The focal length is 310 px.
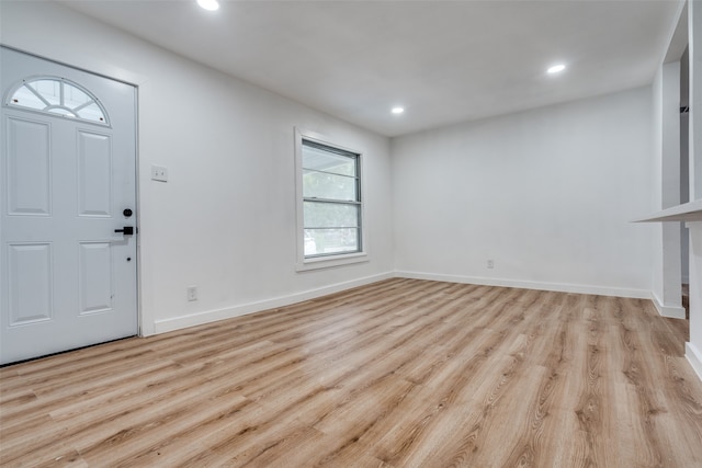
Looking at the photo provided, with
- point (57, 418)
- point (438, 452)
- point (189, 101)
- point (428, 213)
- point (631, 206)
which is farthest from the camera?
point (428, 213)

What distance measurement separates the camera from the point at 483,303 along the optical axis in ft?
12.0

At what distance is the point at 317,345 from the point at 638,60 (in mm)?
4092

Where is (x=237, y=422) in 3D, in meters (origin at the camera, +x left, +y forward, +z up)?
(0.52, 1.44, -0.87)

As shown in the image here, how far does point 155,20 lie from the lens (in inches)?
94.5

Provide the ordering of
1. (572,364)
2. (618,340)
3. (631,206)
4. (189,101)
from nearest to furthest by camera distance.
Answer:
1. (572,364)
2. (618,340)
3. (189,101)
4. (631,206)

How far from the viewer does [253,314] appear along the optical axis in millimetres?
3322

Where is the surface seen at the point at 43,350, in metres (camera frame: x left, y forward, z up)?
(2.14, 2.18, -0.81)

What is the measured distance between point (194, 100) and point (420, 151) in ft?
11.9

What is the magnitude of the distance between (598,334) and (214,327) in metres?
3.27

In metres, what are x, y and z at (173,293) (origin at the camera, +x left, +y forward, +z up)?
(1.57, 2.77, -0.52)

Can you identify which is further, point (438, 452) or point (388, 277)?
point (388, 277)

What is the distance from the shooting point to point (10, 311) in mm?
2049

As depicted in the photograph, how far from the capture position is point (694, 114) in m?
1.84

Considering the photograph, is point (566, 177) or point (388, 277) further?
point (388, 277)

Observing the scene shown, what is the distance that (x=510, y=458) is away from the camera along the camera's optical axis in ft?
3.90

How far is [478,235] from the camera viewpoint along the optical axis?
4.85 m

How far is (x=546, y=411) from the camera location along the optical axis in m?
1.49

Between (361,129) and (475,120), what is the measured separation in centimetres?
177

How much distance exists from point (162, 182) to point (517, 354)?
312 cm

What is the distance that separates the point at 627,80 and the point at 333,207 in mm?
3824

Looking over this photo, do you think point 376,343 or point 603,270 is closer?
point 376,343

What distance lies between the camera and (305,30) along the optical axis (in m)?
2.56
